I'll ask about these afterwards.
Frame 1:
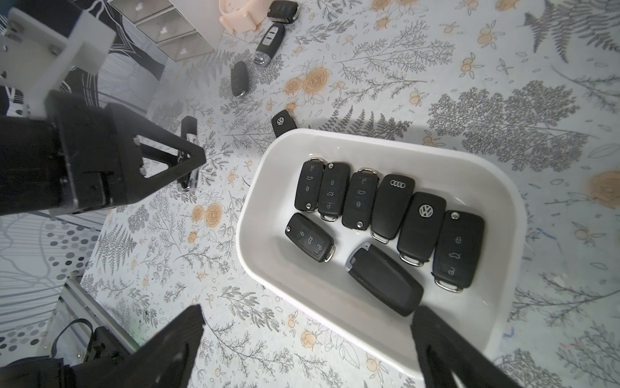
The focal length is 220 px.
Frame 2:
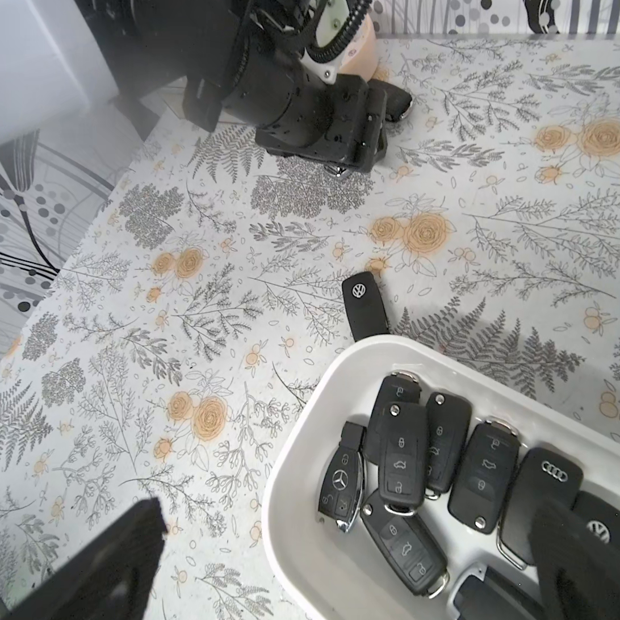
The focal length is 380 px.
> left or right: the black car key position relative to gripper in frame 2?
Right
